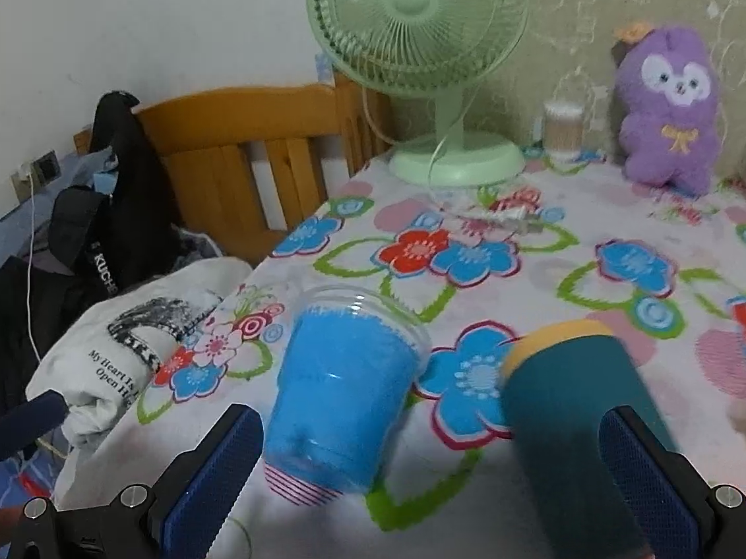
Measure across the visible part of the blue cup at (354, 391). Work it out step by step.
True span ≈ 5.9 cm
Edges: (280, 370), (402, 405)
Apparent span = √((402 - 280)² + (405 - 370)²) = 127 px
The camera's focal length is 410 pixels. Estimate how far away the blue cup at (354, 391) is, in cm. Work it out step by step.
Distance from the camera = focal length × true span / apparent span = 410 × 5.9 / 127 = 19.0 cm
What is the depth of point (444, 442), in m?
0.201
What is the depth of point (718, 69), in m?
0.390
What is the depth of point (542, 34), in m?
0.454
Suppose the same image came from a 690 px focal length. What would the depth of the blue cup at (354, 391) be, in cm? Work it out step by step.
Distance from the camera = focal length × true span / apparent span = 690 × 5.9 / 127 = 32.1 cm
